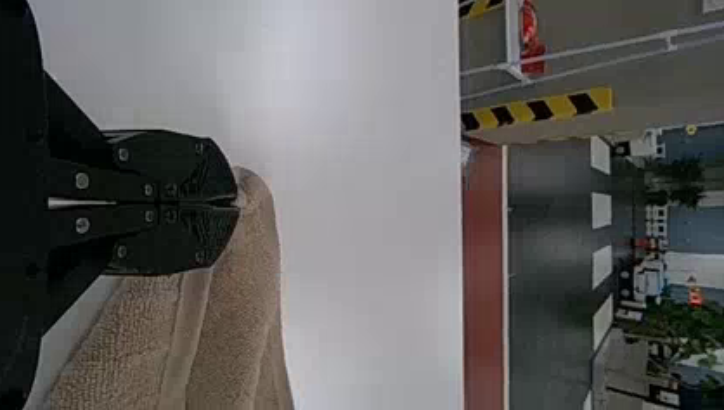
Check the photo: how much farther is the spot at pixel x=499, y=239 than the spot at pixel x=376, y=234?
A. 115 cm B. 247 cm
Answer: B
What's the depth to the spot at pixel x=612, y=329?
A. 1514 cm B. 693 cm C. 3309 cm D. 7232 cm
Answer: B
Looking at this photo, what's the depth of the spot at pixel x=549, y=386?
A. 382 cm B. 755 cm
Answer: A
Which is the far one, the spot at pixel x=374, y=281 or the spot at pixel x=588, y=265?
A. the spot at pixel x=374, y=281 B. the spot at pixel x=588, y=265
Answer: B
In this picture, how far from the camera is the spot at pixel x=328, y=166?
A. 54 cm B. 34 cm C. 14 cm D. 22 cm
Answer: B
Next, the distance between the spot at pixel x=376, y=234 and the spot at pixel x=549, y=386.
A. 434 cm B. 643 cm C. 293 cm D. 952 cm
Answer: A
